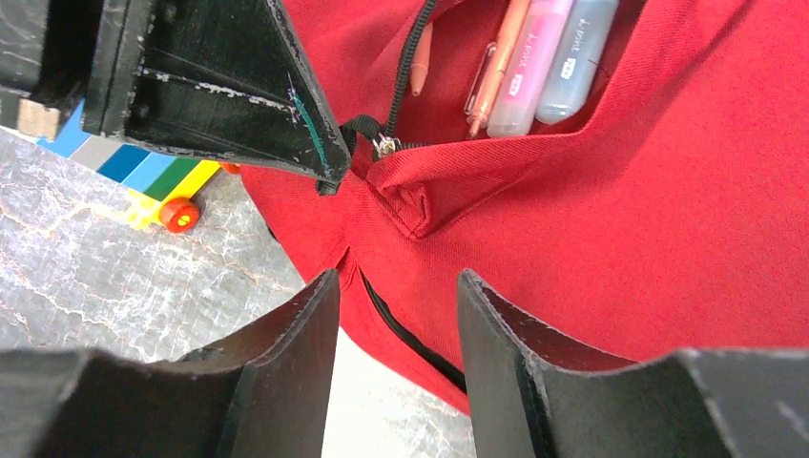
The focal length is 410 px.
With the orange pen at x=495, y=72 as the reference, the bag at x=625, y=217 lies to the right in the picture.
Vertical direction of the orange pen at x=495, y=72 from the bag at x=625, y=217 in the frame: up
